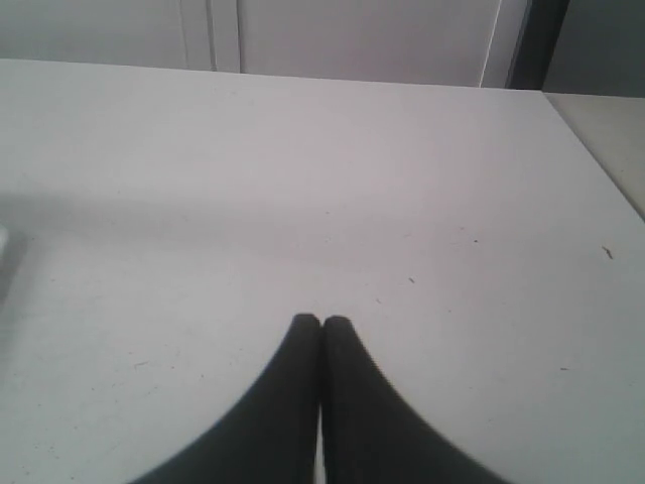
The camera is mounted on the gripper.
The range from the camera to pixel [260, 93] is sixty-five centimetres.
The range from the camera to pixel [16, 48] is one hundred five centimetres.
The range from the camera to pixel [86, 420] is twenty-seven centimetres.
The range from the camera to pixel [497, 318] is thirty-five centimetres.
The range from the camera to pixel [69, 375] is thirty centimetres.
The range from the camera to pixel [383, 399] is eight centimetres.
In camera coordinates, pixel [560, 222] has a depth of forty-four centimetres.
